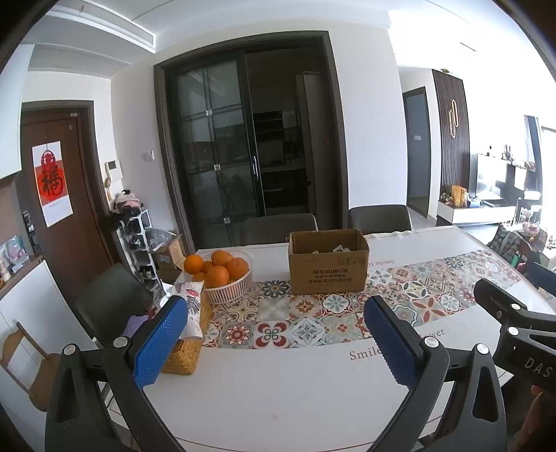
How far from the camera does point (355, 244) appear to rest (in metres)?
0.705

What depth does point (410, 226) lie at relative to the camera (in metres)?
0.989

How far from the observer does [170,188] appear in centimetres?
173.5

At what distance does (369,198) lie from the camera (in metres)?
1.721

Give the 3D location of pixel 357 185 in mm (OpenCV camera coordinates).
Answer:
(692, -429, 1679)

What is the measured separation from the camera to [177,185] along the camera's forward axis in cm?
177.4

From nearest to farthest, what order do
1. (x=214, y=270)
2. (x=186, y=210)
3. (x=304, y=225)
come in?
(x=214, y=270), (x=304, y=225), (x=186, y=210)

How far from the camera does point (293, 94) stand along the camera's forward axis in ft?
5.959

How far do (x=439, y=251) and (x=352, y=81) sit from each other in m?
1.436

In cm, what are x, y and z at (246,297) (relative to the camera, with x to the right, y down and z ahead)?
(-9.5, 19.9, 67.1)

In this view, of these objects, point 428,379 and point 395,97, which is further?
point 395,97

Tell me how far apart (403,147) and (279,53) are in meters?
1.439

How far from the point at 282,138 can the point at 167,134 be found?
1169 millimetres

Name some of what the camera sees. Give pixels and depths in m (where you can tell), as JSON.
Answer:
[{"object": "patterned cloth", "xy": [272, 311], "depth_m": 0.601}, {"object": "woven yellow basket", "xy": [189, 342]}, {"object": "open cardboard box", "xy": [328, 264], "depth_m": 0.590}]

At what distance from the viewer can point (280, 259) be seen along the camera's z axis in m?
0.872

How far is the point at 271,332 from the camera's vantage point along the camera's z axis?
524 millimetres

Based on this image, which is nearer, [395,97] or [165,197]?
[395,97]

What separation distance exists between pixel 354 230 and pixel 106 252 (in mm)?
2140
